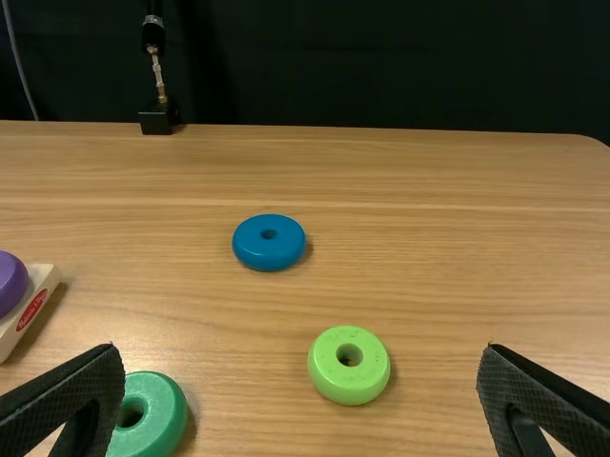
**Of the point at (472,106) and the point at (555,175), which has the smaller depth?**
the point at (555,175)

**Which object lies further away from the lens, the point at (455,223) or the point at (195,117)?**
the point at (195,117)

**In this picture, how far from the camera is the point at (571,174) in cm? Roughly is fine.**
49 cm

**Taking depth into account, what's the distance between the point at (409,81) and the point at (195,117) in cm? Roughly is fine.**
42 cm

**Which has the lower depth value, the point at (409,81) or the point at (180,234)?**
the point at (180,234)

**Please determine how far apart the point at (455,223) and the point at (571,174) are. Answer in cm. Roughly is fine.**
23 cm

